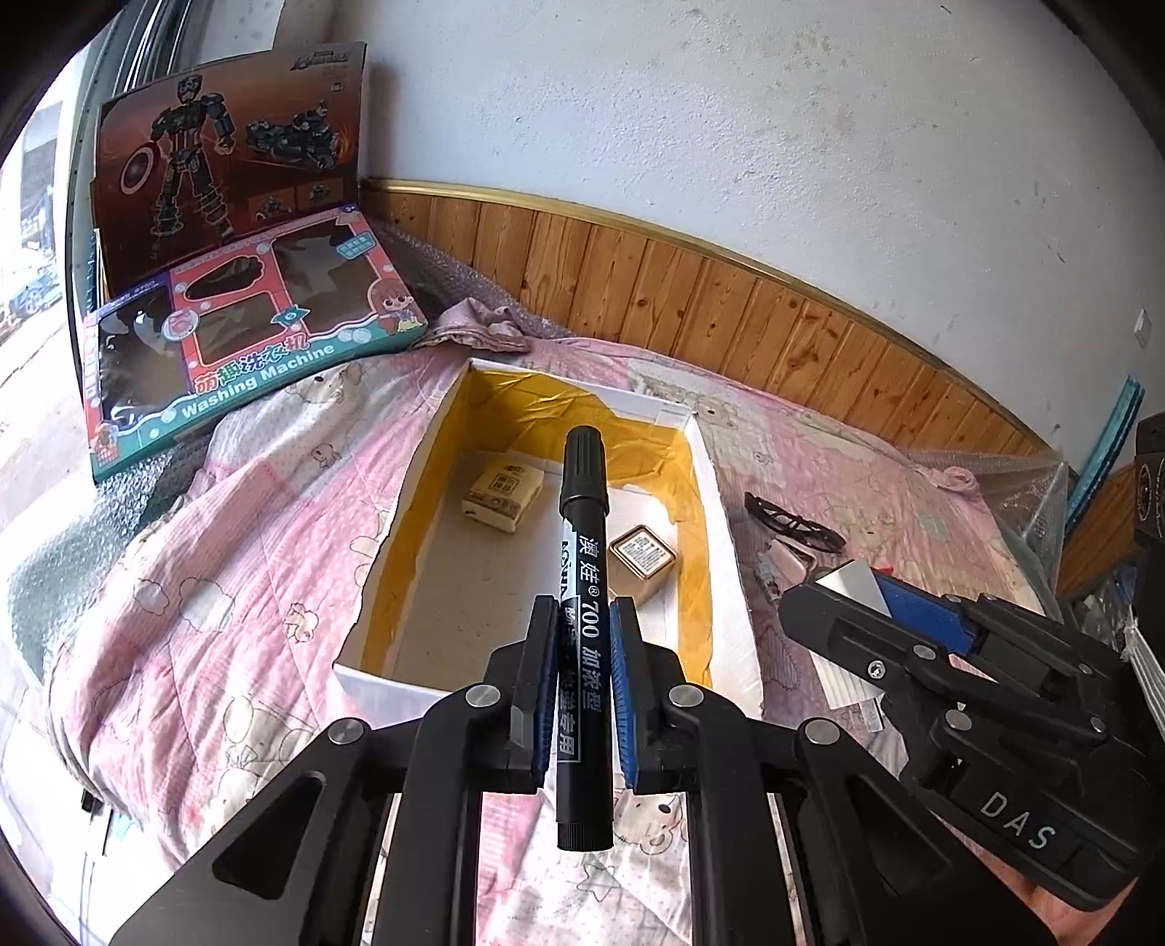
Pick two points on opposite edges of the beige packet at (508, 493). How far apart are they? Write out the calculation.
True size ≈ 5.9 cm
Edge pixels: (479, 475), (530, 507)
Size in the image = sqrt((530 - 479)^2 + (507 - 475)^2) = 60 px
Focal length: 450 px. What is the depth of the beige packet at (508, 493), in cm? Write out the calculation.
Distance = focal length * true size / size in the image = 450 * 5.9 / 60 = 44.2 cm
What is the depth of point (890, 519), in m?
0.598
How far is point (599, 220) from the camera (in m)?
0.604
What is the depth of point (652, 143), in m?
0.511
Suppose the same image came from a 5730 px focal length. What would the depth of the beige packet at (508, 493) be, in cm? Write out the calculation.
Distance = focal length * true size / size in the image = 5730 * 5.9 / 60 = 563.5 cm
